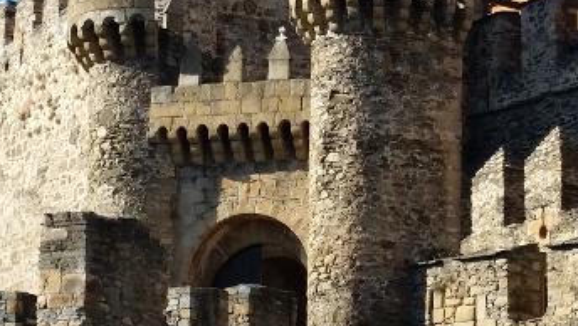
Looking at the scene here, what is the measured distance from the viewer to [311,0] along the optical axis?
114 ft

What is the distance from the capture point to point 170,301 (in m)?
32.9

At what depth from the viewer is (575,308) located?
2910cm

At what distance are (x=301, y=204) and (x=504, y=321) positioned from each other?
694cm

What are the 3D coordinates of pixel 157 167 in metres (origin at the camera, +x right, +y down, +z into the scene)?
(-2.22, 0.07, 37.46)

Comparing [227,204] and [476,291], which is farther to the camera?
[227,204]

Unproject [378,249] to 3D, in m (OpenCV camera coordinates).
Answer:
(1.33, 1.28, 32.84)

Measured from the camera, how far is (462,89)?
36.2 meters

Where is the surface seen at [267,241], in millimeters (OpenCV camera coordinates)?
(-349, 1303, 37118)

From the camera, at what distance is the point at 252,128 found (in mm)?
36703

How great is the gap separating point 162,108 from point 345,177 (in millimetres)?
5423

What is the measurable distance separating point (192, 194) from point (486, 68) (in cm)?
539

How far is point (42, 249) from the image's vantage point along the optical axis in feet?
107

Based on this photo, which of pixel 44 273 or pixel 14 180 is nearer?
pixel 44 273

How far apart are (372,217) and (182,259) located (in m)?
5.22

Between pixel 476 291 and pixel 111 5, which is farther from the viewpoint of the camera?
pixel 111 5

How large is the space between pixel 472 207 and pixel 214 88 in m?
6.07

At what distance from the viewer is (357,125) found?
33.5m

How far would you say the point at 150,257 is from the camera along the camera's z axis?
33643 mm

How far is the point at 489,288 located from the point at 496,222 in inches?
90.1

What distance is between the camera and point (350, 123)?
33.5 meters
